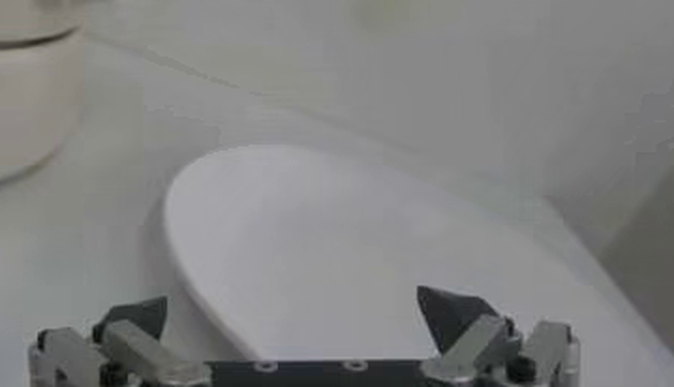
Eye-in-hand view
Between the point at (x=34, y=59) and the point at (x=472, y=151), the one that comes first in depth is the point at (x=34, y=59).
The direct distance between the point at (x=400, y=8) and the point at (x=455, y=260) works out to 31.3 cm.
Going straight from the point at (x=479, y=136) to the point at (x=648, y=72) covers 19.3 cm.
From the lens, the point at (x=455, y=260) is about 48.4 cm away.
